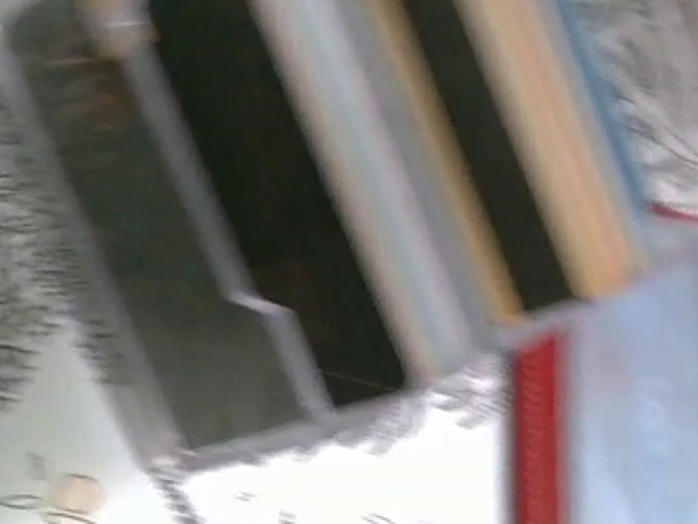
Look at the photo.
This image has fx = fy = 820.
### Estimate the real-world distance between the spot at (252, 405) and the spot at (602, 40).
168 mm

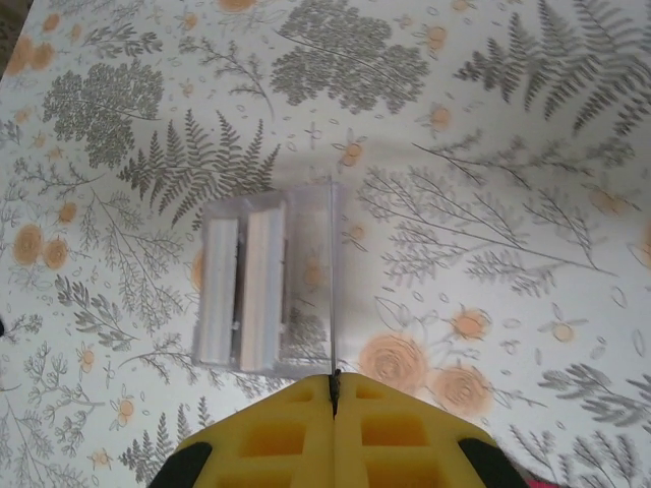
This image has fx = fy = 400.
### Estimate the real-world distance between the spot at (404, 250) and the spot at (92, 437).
288 mm

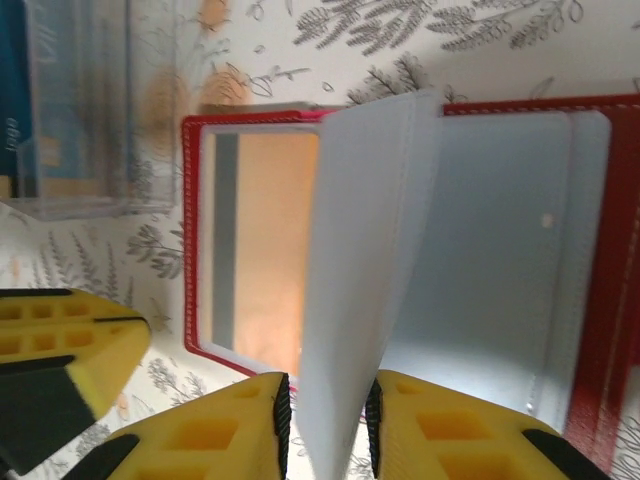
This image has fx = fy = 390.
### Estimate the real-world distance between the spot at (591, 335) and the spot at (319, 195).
84 mm

